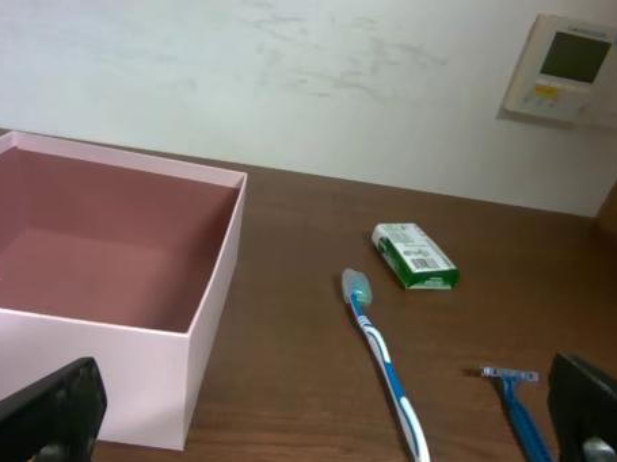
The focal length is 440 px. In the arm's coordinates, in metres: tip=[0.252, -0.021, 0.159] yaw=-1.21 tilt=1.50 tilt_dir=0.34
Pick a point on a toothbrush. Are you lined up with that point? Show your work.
Toothbrush: pixel (355, 285)
Spot straight below the gripper: below the image
Error right in the image ≈ 0.067 m
Error up in the image ≈ 0.254 m
Image right, in the arm's axes = (cos(yaw), sin(yaw)) = (cos(-1.21), sin(-1.21)) = (0.353, -0.936)
Image up, in the arm's axes = (-sin(yaw), cos(yaw)) = (0.936, 0.353)
Move = error right × image right + error up × image up = 0.067 × (0.353, -0.936) + 0.254 × (0.936, 0.353) = (0.261, 0.027) m
New position = tip + move = (0.252, -0.021) + (0.261, 0.027) = (0.513, 0.006) m
Distance to move = √(0.261² + 0.027²) = 0.262 m
Lined up (within 0.02 m)? 0.262 ≥ 0.02, so no
